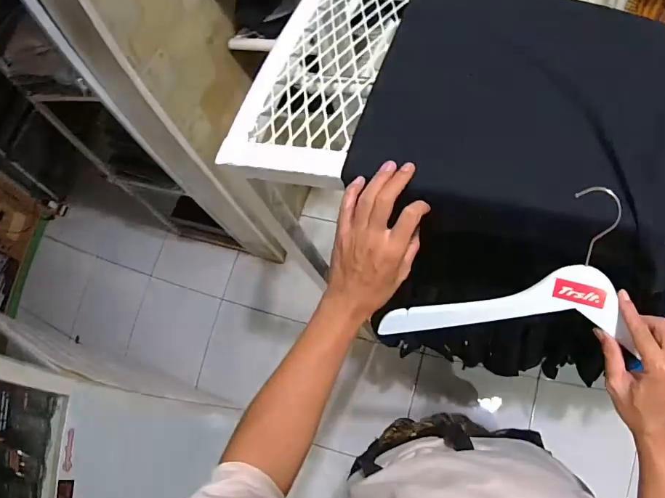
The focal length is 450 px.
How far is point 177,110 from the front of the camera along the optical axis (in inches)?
39.07

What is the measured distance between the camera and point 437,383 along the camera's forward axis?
4.620 feet

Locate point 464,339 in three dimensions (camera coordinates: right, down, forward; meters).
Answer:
(0.239, 0.166, 0.785)

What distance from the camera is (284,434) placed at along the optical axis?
41.2cm

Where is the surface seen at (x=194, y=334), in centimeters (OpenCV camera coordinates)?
(-55.7, 31.8, 168.8)

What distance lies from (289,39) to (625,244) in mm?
532

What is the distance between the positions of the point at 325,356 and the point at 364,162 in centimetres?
21.1

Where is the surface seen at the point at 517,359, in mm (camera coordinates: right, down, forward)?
(352, 216, 796)

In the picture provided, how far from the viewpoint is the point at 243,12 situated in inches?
39.26

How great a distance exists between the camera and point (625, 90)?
446 mm

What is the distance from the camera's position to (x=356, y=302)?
0.470 meters

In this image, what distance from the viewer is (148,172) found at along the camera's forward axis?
1.496 metres

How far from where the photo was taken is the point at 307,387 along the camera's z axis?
0.440m

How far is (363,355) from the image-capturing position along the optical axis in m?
1.467
